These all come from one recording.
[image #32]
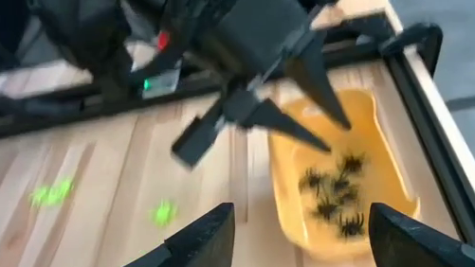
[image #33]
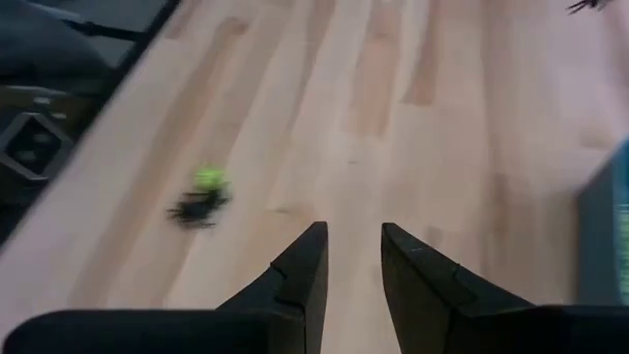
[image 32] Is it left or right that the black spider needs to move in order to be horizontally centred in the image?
left
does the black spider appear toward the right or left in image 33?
left
